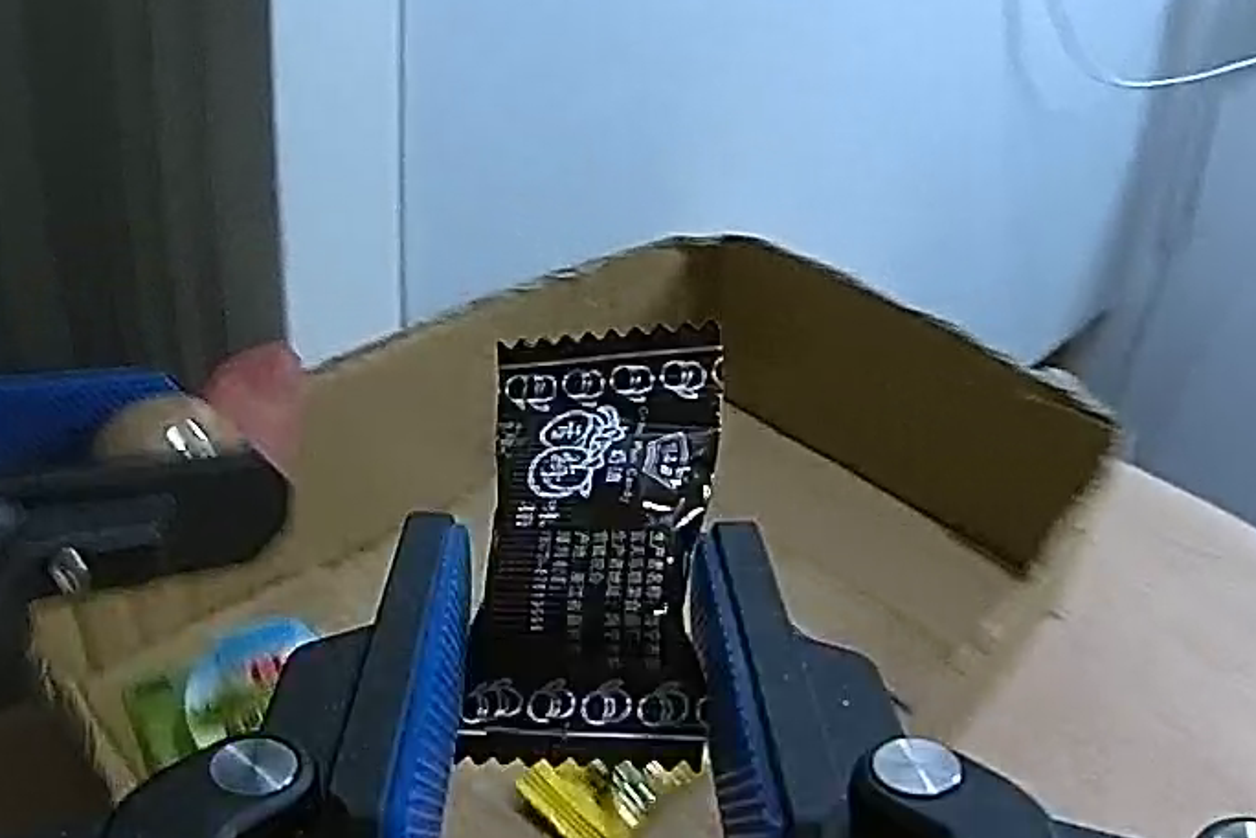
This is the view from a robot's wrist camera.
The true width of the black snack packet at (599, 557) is 22 mm.
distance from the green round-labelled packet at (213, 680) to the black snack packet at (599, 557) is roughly 161 mm
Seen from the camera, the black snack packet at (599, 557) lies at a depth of 116 mm.
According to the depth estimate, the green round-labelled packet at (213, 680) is 238 mm from the camera.
